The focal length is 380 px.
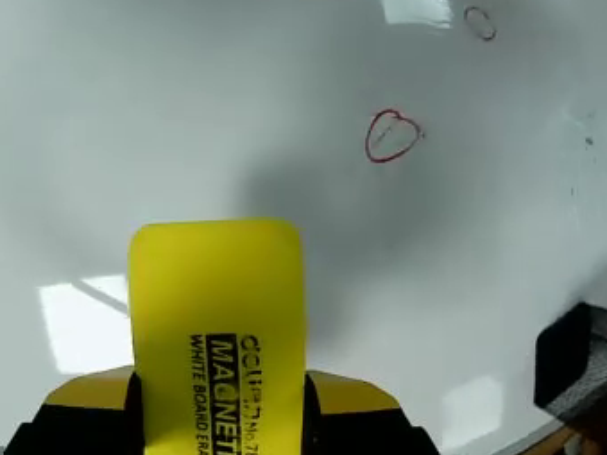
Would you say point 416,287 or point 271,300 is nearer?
point 271,300

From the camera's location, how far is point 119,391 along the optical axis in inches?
2.98

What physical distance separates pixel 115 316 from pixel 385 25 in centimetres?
24.3

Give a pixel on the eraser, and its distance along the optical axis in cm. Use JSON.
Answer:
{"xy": [217, 346], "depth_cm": 9.1}

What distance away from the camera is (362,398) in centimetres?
8.6

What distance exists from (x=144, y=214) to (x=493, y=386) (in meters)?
0.271

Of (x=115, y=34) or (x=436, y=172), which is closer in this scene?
(x=115, y=34)

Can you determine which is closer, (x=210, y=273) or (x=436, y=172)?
(x=210, y=273)

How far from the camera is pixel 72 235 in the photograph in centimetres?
18.2

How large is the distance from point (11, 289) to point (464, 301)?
28.6cm

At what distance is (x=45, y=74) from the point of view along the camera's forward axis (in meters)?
0.174

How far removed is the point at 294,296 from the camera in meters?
0.098

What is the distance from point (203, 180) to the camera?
0.197 m

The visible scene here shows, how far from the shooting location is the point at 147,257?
3.58 inches

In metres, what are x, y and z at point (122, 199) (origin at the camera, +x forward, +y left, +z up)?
(0.188, 0.097, 0.015)

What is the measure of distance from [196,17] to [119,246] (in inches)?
5.61

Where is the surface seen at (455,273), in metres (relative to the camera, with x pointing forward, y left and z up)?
(0.230, -0.100, -0.029)

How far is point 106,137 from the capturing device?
0.184 metres
